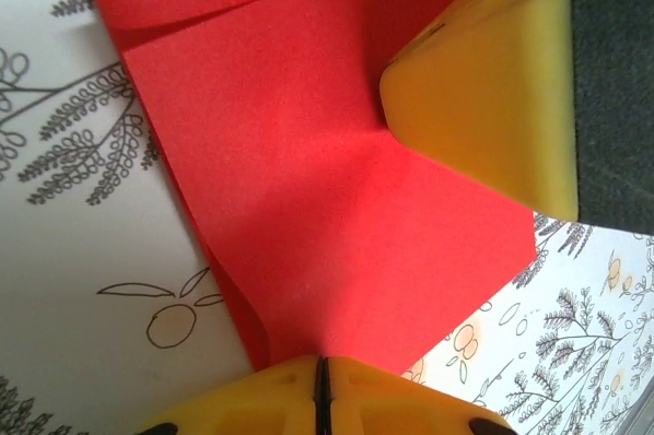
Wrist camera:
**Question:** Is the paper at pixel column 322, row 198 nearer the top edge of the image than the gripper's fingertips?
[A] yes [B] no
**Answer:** A

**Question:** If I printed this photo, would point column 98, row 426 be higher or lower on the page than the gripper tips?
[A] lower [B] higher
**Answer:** A

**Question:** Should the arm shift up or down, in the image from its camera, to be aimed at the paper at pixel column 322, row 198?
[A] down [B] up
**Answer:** B

